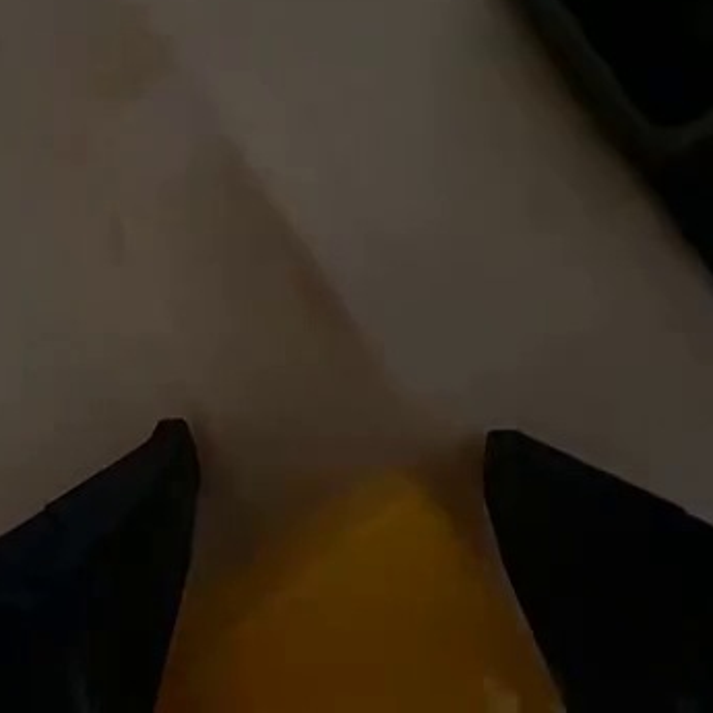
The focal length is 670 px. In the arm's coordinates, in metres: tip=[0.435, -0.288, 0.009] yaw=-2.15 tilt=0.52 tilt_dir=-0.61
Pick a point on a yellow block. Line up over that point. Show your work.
Yellow block: at (346, 587)
Where the gripper would land: (352, 463)
Gap right in the picture ≈ -0.002 m
Gap up in the picture ≈ -0.019 m
Picture right, in the arm's axes = (cos(yaw), sin(yaw)) = (cos(-2.15), sin(-2.15)) = (-0.547, -0.837)
Picture up, in the arm's axes = (-sin(yaw), cos(yaw)) = (0.837, -0.547)
Move = gap right × picture right + gap up × picture up = -0.002 × (-0.547, -0.837) + (-0.019) × (0.837, -0.547) = (-0.015, 0.012) m
Target = tip + move = (0.435, -0.288) + (-0.015, 0.012) = (0.420, -0.276) m
Distance to move = √((-0.015)² + 0.012²) = 0.019 m
Lined up before moving (within 0.02 m)? 0.019 < 0.02, so yes
